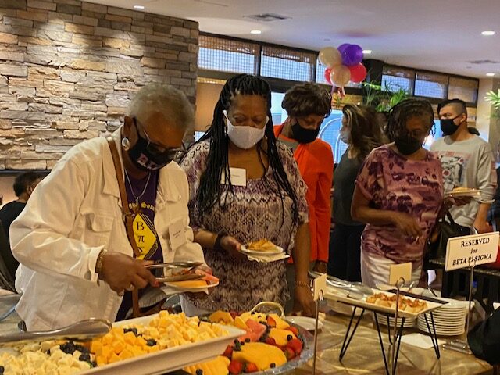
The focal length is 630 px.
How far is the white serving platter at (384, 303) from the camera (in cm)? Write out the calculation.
Endpoints: (324, 296), (445, 303)
Physical size ~ 34.5 cm
Size in pixels = sqrt((445 - 324)**2 + (303 - 296)**2) = 121 px
Distance from the camera = focal length * physical size / size in pixels = 630 * 34.5 / 121 = 179.6 cm
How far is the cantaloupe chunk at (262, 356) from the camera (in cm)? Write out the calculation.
Endpoints: (231, 358), (286, 358)
Physical size ~ 11.9 cm
Size in pixels = 286 - 231 = 55 px
Distance from the camera = focal length * physical size / size in pixels = 630 * 11.9 / 55 = 136.3 cm
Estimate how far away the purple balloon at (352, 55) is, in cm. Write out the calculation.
Endpoints: (340, 55), (363, 55)
Physical size ~ 25.7 cm
Size in pixels = 363 - 340 = 23 px
Distance from the camera = focal length * physical size / size in pixels = 630 * 25.7 / 23 = 704.0 cm
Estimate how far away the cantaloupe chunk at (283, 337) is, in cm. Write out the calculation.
Endpoints: (268, 333), (296, 338)
Physical size ~ 6.5 cm
Size in pixels = sqrt((296 - 268)**2 + (338 - 333)**2) = 28 px
Distance from the camera = focal length * physical size / size in pixels = 630 * 6.5 / 28 = 146.2 cm
